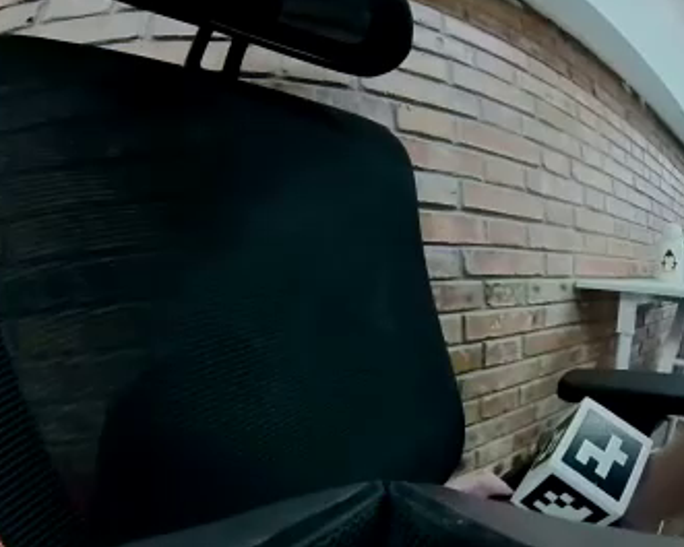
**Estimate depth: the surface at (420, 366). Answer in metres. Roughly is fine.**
Approximately 0.41m.

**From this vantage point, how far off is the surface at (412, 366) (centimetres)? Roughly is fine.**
Looks like 40cm.

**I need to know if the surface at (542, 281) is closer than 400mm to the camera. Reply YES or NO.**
NO.

